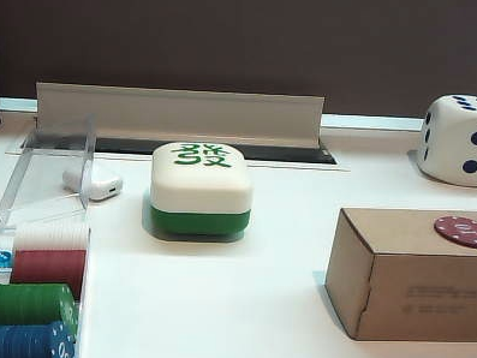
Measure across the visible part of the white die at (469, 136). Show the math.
True size: about 10.1 cm
Opposite edges: (461, 184), (476, 96)
Size in pixels = sqrt((476 - 461)^2 + (184 - 96)^2) = 89 px
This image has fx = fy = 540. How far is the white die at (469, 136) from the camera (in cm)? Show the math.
Distance from the camera = focal length * true size / size in pixels = 540 * 10.1 / 89 = 61.3 cm
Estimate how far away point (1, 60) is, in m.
0.720
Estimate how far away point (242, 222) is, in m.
0.456
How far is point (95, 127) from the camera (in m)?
0.691
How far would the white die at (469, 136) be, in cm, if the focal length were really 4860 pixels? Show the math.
Distance from the camera = focal length * true size / size in pixels = 4860 * 10.1 / 89 = 551.5 cm
